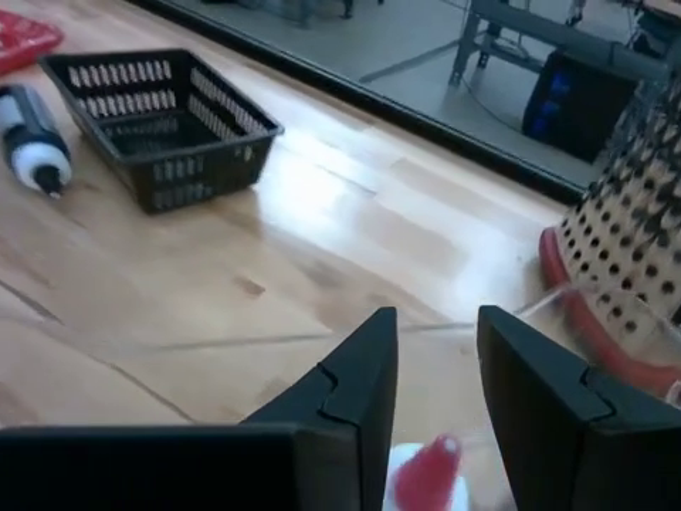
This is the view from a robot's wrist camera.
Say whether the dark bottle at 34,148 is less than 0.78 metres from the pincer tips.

yes

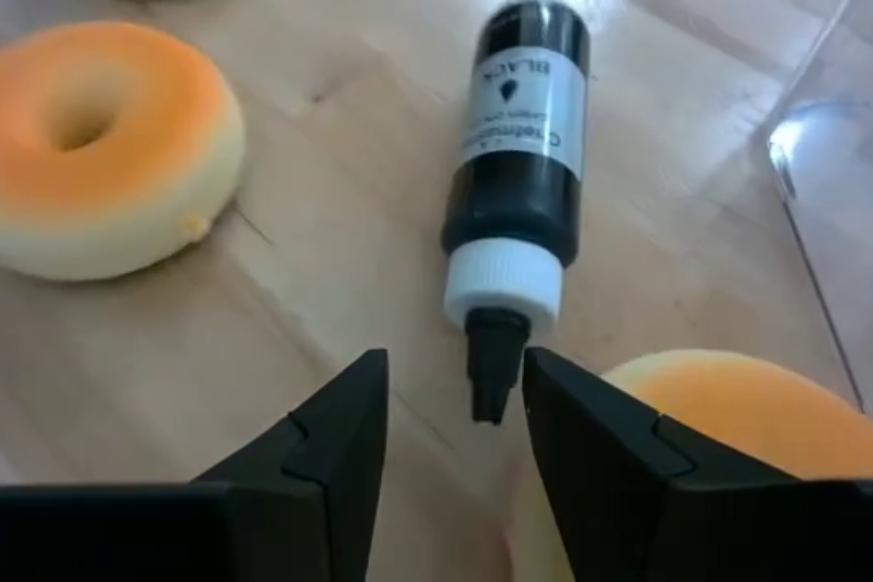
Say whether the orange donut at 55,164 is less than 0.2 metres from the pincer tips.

yes

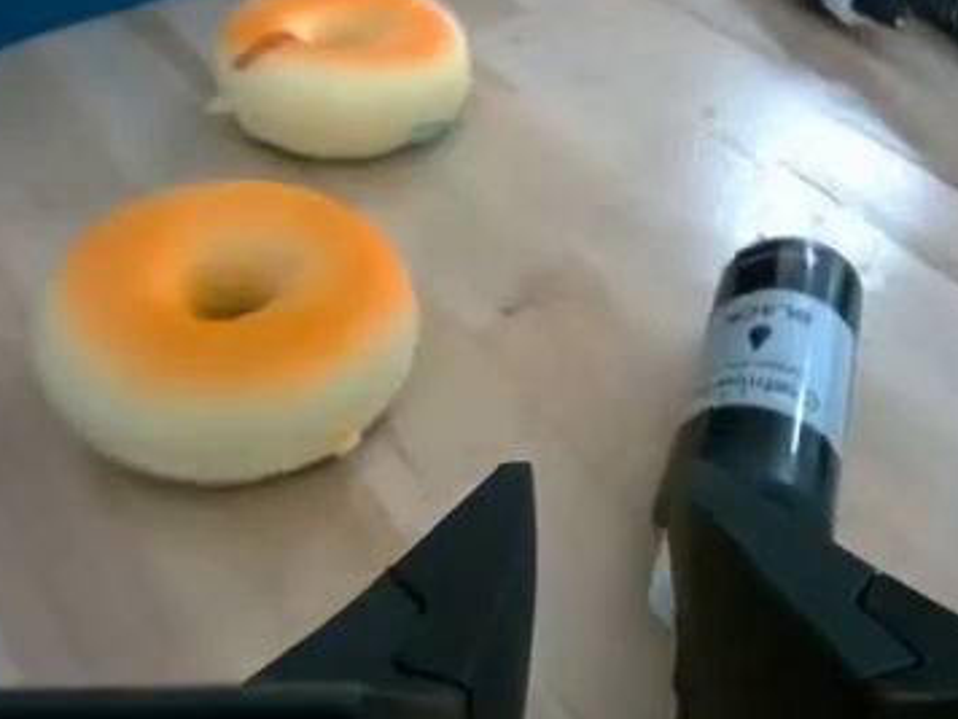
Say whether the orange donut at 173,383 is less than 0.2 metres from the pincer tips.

yes

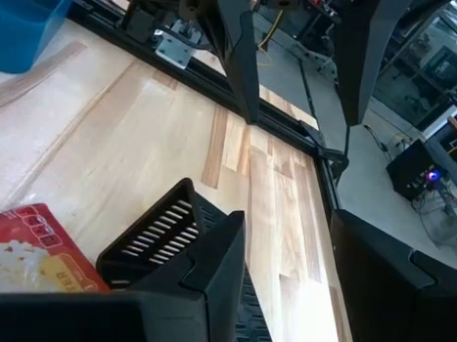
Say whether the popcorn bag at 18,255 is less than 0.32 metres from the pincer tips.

yes

